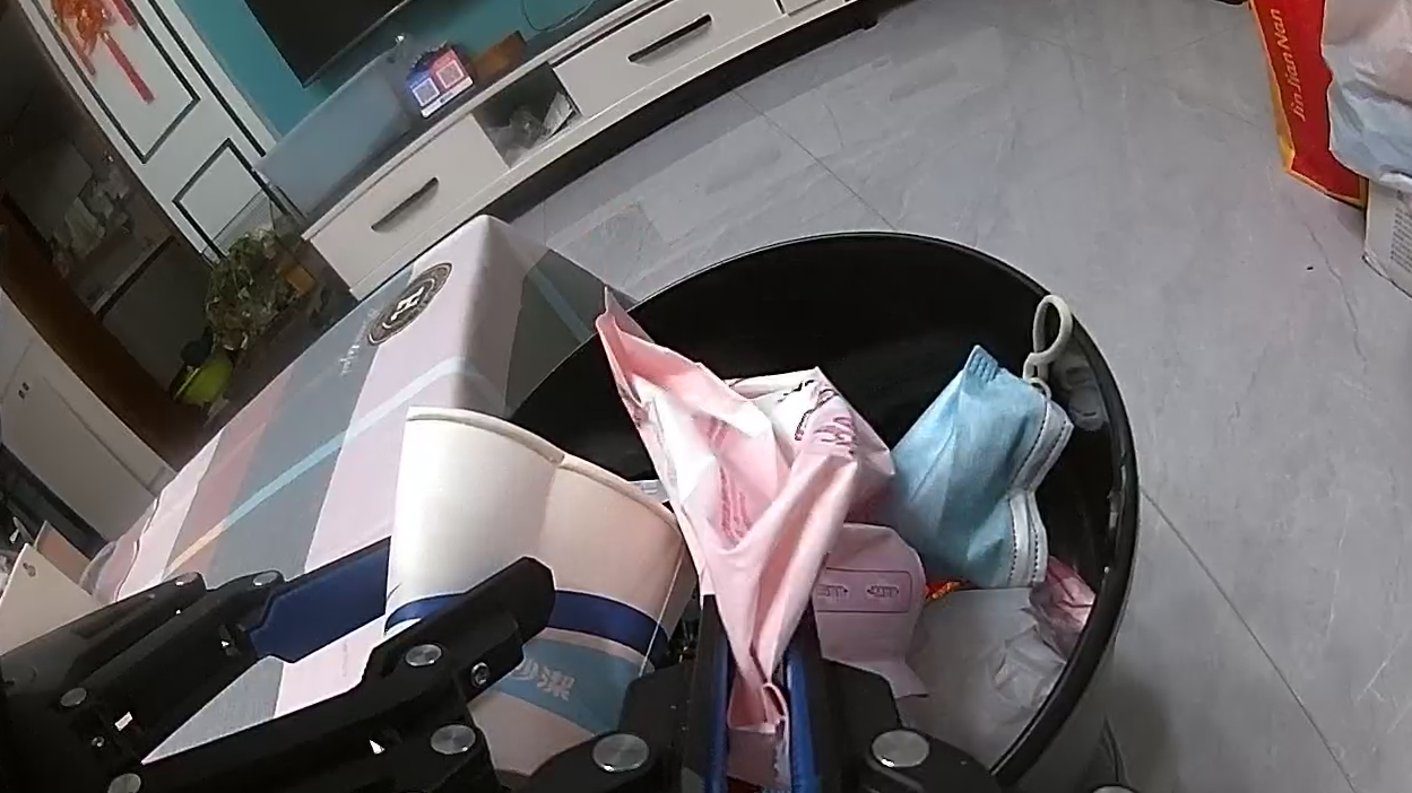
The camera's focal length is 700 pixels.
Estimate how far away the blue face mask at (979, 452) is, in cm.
21.2
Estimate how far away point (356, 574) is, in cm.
14.9
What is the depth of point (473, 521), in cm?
15.6
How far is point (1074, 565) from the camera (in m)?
0.20
